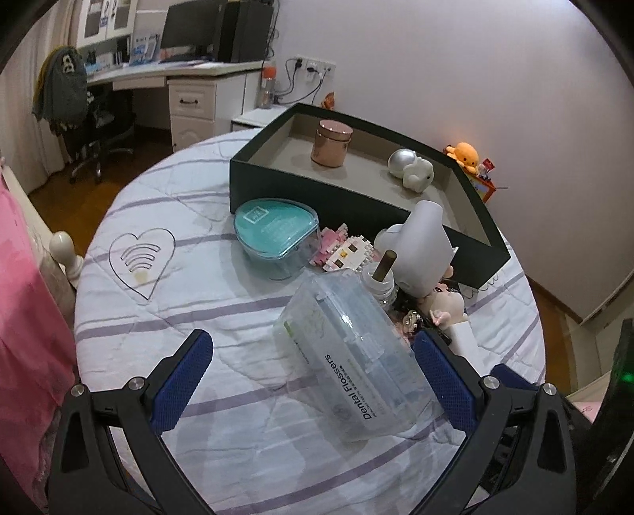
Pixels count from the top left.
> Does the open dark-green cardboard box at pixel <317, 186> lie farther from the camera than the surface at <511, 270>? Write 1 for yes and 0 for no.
0
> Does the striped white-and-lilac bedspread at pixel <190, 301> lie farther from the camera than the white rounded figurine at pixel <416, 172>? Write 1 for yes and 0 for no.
0
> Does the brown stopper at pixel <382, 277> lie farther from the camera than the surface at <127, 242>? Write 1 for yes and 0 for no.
0
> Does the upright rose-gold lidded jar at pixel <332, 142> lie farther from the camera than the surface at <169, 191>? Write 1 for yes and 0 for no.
1
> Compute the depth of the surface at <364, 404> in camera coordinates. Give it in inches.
The camera is 3.7in from the surface at <364, 404>.
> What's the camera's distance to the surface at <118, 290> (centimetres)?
13.8cm.
